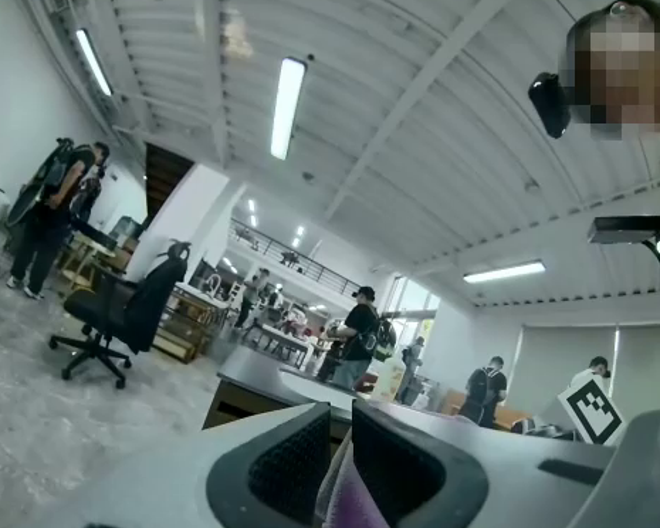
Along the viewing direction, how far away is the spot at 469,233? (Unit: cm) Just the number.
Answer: 259
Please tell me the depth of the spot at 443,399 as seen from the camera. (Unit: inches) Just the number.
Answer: 135
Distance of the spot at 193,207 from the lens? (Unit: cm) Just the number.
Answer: 334
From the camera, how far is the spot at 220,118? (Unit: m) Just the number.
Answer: 2.46
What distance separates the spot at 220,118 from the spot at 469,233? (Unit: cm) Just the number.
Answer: 359
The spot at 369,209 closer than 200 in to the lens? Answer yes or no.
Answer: yes
